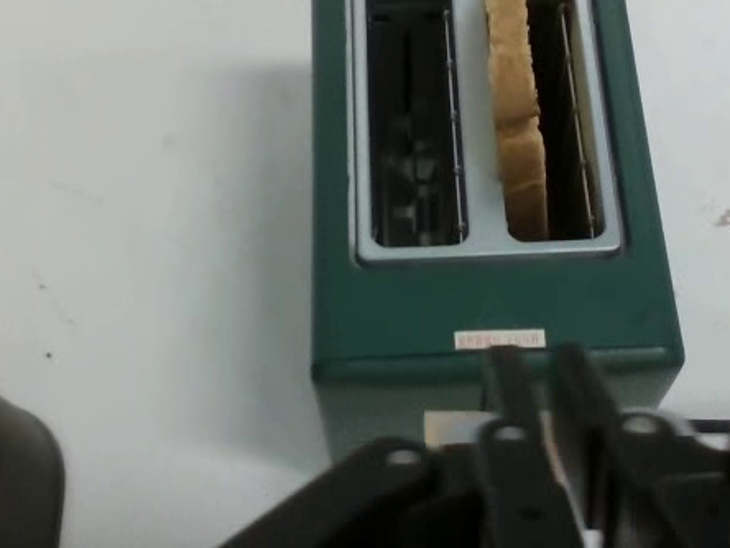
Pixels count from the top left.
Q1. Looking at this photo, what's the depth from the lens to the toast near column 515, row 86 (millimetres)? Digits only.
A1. 336

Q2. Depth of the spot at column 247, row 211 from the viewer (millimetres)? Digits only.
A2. 545

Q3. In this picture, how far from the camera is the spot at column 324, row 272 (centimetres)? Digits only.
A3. 35.0

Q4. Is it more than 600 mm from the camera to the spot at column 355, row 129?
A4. No.

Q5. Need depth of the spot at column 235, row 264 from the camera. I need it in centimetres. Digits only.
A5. 53.1

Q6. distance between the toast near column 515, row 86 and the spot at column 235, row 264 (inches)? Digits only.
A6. 9.3

